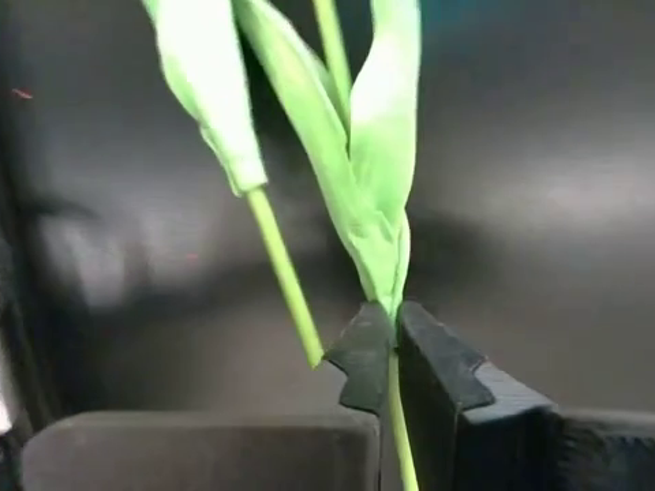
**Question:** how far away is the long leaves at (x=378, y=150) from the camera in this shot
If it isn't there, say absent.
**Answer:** It's 4.4 in away.

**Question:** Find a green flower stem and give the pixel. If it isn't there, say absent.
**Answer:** (x=390, y=328)

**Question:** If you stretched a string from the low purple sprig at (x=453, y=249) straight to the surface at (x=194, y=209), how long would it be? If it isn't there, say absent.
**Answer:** absent

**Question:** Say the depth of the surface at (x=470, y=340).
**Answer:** I'd say 5.4 in.

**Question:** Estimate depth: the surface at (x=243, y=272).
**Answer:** Its depth is about 5.3 in.

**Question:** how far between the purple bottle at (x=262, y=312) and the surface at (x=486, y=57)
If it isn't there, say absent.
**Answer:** absent

